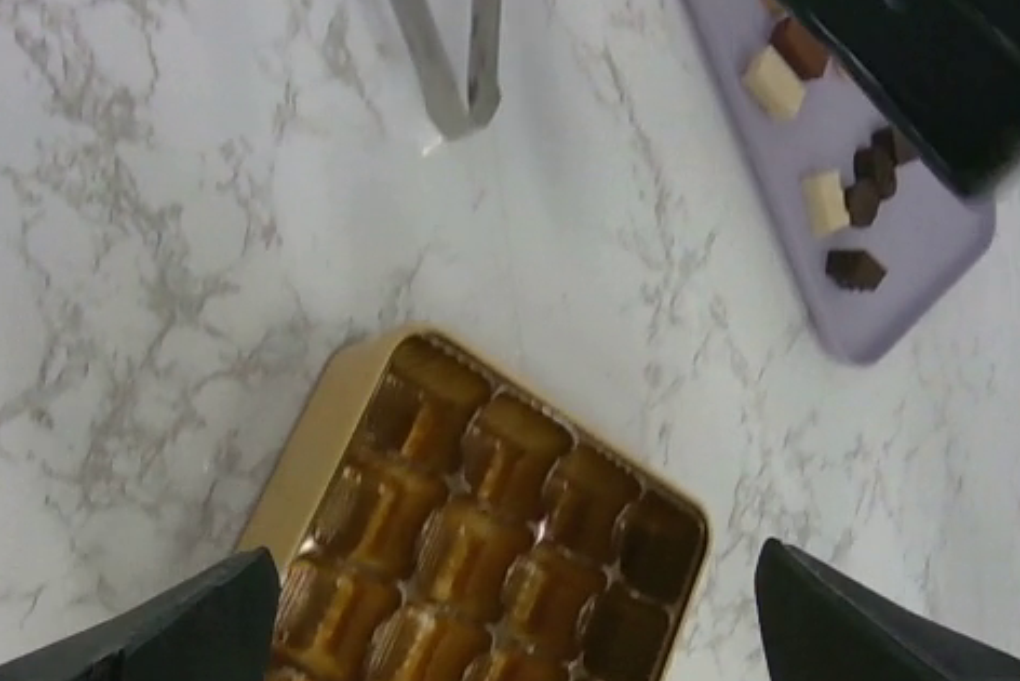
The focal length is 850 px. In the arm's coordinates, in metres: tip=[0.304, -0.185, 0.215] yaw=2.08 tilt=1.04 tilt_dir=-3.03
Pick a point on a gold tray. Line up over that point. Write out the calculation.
Gold tray: pixel (489, 612)
Spot straight below the gripper: (219, 532)
Gap right in the image ≈ 0.097 m
Gap up in the image ≈ -0.034 m
Image right, in the arm's axes = (cos(yaw), sin(yaw)) = (cos(2.08), sin(2.08)) = (-0.487, 0.873)
Image up, in the arm's axes = (-sin(yaw), cos(yaw)) = (-0.873, -0.487)
Move = gap right × image right + gap up × image up = 0.097 × (-0.487, 0.873) + (-0.034) × (-0.873, -0.487) = (-0.018, 0.101) m
New position = tip + move = (0.304, -0.185) + (-0.018, 0.101) = (0.286, -0.084) m
Length of the move = √((-0.018)² + 0.101²) = 0.103 m
Lined up before moving (within 0.02 m)? 0.103 ≥ 0.02, so no
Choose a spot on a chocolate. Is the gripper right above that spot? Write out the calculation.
Chocolate: pixel (824, 204)
Spot straight below the gripper: (219, 532)
Gap right in the image ≈ 0.337 m
Gap up in the image ≈ 0.184 m
Image right, in the arm's axes = (cos(yaw), sin(yaw)) = (cos(2.08), sin(2.08)) = (-0.487, 0.873)
Image up, in the arm's axes = (-sin(yaw), cos(yaw)) = (-0.873, -0.487)
Move = gap right × image right + gap up × image up = 0.337 × (-0.487, 0.873) + 0.184 × (-0.873, -0.487) = (-0.325, 0.205) m
New position = tip + move = (0.304, -0.185) + (-0.325, 0.205) = (-0.021, 0.020) m
Length of the move = √((-0.325)² + 0.205²) = 0.384 m
Lined up (within 0.02 m)? 0.384 ≥ 0.02, so no
